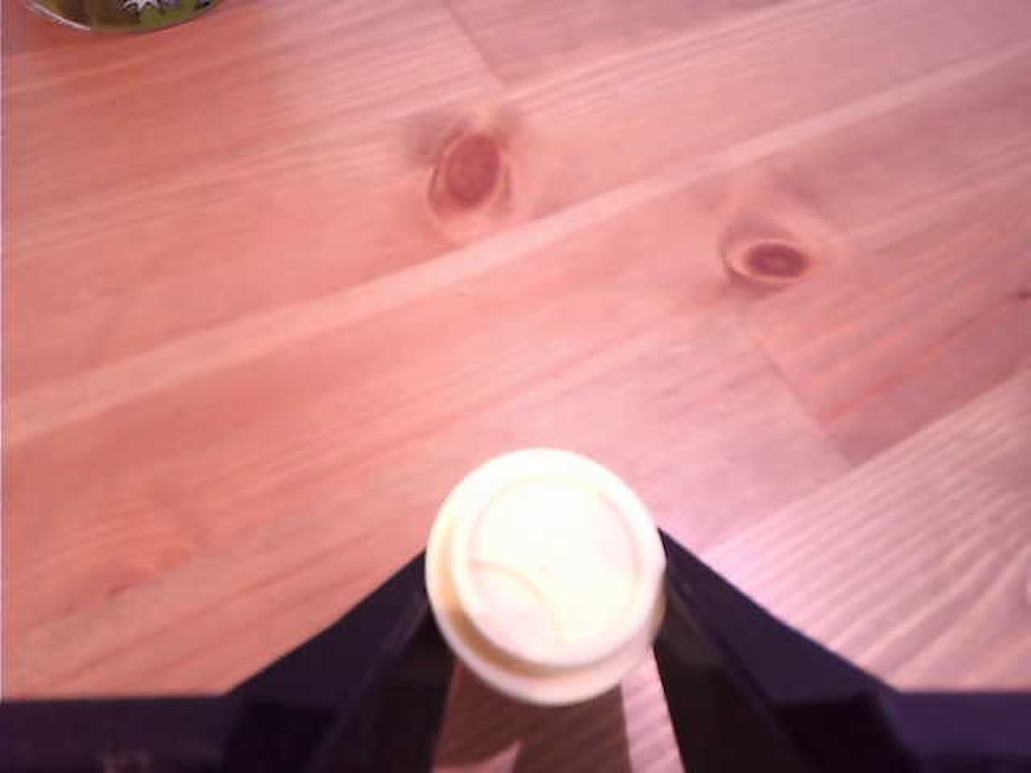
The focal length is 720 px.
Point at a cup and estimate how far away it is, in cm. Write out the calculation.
Pixel: (545, 559)
Edges: (545, 450), (545, 704)
Apparent span = 704 - 450 = 254 px
Real span: about 3.7 cm
Depth = focal length * real span / apparent span = 720 * 3.7 / 254 = 10.5 cm
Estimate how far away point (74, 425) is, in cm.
15.4
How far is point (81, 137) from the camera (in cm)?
18.8
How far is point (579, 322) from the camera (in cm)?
17.7
